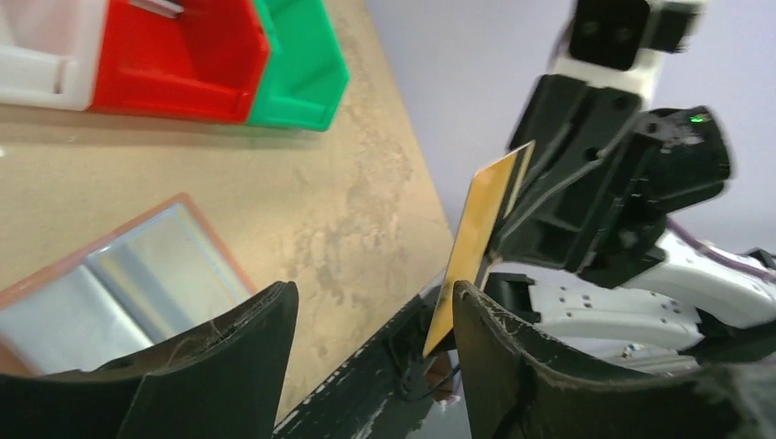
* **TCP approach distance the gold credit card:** 0.6 inches.
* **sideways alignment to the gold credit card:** Right 1.5 inches.
